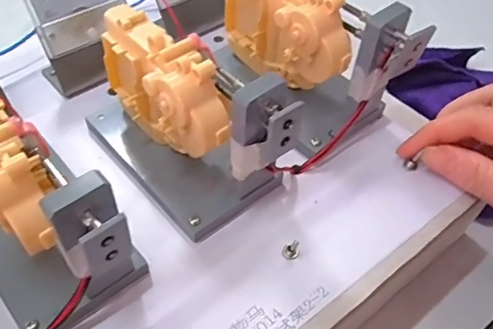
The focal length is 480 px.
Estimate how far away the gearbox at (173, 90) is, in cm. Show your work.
Edge pixels: (118, 5), (207, 153)
Actual size ≈ 9.4 cm
Apparent size = √((207 − 118)² + (153 − 5)²) = 173 px
Depth = focal length × actual size / apparent size = 480 × 9.4 / 173 = 26.1 cm
